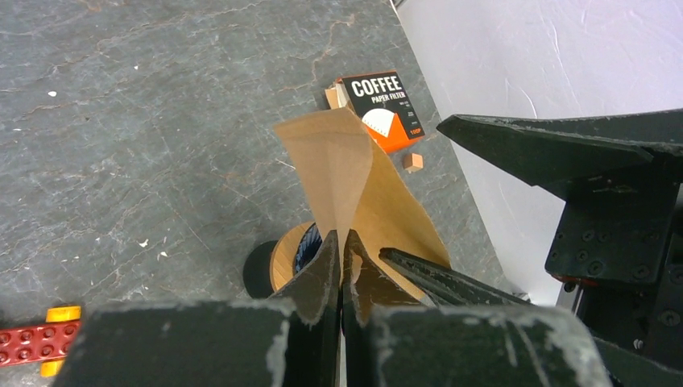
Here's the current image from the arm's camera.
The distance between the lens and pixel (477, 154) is one hundred sixty-four millimetres.
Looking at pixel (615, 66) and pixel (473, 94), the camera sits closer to pixel (615, 66).
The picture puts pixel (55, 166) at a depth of three hundred eighty-eight millimetres.
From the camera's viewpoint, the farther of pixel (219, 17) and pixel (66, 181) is pixel (219, 17).
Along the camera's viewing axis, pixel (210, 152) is four hundred eighty millimetres out.
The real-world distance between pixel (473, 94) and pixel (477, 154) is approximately six hundred twenty-four millimetres.
